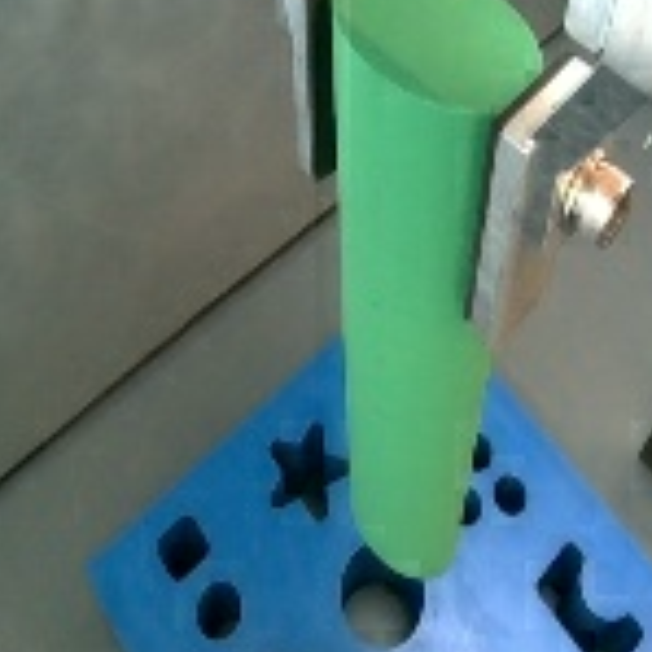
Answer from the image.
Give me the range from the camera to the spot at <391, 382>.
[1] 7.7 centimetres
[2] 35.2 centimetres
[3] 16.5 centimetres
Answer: [3] 16.5 centimetres
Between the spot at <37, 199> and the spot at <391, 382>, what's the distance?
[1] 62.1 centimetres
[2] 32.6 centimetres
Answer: [2] 32.6 centimetres
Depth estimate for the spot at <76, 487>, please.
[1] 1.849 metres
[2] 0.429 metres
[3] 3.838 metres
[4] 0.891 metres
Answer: [2] 0.429 metres
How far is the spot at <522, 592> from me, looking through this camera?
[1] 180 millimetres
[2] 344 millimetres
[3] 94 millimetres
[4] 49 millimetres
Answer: [2] 344 millimetres
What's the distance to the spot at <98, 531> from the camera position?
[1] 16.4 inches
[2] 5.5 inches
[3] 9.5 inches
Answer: [1] 16.4 inches
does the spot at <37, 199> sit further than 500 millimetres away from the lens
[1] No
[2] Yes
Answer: [1] No
